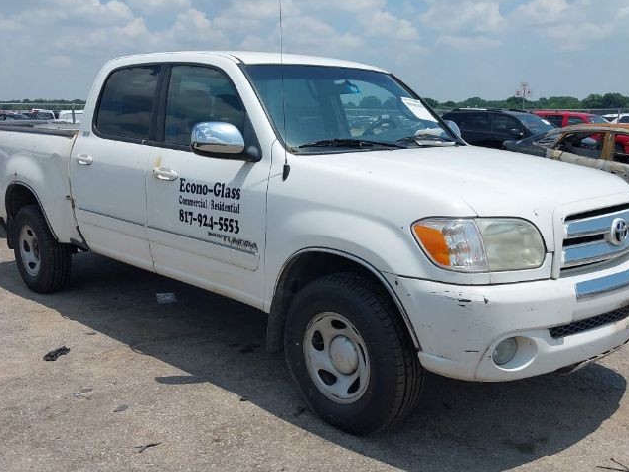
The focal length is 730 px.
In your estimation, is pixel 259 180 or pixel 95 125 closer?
pixel 259 180

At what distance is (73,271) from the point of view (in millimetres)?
7541

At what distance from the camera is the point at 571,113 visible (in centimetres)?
2352

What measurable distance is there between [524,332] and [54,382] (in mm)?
2938

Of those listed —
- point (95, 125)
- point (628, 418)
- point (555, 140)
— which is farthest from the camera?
point (555, 140)

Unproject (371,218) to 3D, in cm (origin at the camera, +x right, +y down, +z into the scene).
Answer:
(28, -9, 362)

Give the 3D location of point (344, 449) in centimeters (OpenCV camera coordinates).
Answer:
(15, 110, 373)

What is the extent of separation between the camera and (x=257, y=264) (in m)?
4.24

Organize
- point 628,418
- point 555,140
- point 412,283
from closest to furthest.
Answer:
1. point 412,283
2. point 628,418
3. point 555,140

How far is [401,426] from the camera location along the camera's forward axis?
400cm

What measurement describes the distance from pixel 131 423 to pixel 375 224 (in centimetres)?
176

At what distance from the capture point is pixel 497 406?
4324 mm

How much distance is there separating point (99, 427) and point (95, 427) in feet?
0.07

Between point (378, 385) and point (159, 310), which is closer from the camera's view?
point (378, 385)

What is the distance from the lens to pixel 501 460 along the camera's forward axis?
145 inches

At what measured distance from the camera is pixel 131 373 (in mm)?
4736

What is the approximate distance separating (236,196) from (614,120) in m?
25.1

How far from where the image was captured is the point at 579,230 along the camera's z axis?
143 inches

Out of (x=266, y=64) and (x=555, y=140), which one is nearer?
(x=266, y=64)

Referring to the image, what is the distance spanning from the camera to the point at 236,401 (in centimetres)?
431

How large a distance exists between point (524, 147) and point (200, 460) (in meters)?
9.92

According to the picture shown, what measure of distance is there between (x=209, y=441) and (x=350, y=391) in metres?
0.79

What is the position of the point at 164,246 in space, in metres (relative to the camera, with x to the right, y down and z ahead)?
(-1.01, 0.07, 4.94)
